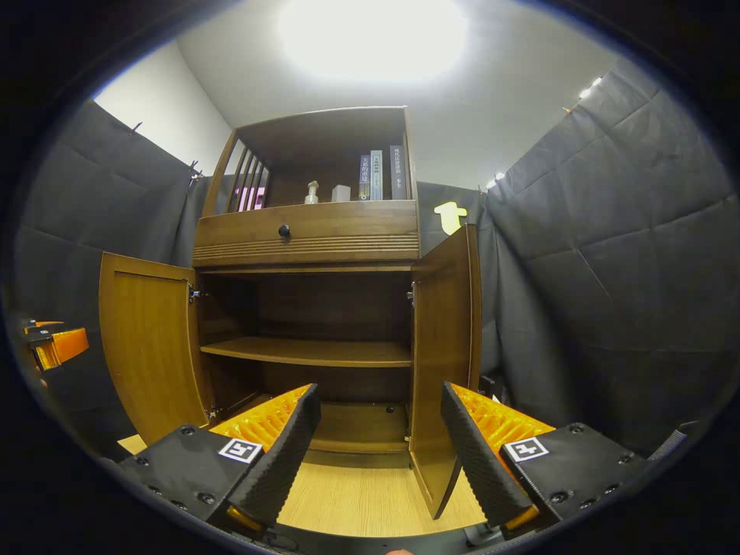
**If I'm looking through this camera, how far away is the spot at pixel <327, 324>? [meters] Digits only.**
0.891

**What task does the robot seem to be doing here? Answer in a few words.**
Opening a cabinet's doors

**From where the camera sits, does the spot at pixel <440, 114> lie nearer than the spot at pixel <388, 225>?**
No

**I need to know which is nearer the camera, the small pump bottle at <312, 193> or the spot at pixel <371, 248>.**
spot at pixel <371, 248>

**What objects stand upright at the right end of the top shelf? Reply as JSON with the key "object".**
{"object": "books"}

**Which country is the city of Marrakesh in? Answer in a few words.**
Morocco

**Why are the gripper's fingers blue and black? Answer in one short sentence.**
The gripper's fingers are orange and black, not blue and black.

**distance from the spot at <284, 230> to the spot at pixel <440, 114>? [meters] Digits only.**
1.917

